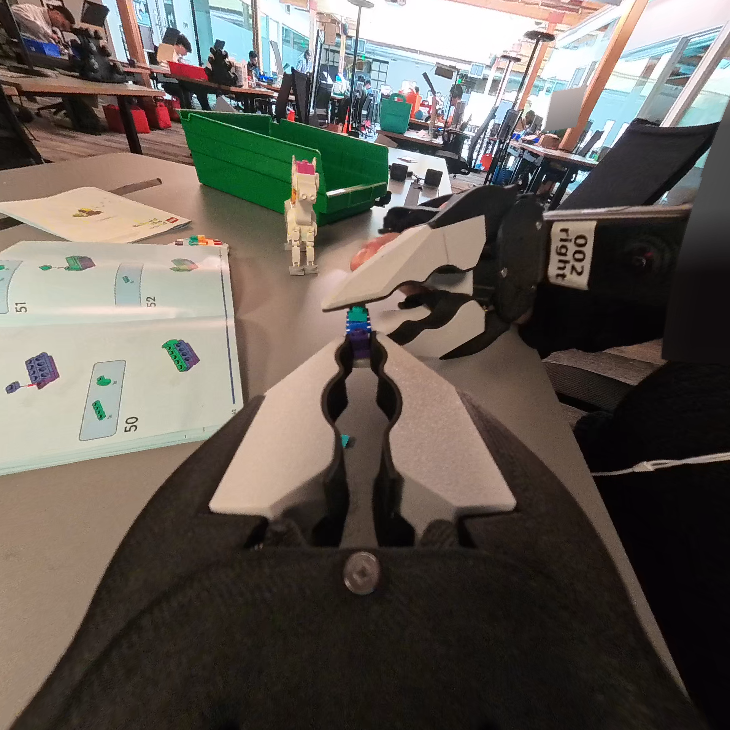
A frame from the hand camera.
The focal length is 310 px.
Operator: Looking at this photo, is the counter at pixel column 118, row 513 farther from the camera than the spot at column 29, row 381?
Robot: No.
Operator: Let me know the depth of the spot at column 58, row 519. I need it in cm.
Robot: 14.3 centimetres.
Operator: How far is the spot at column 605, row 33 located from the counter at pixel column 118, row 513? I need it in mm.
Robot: 7737 millimetres.
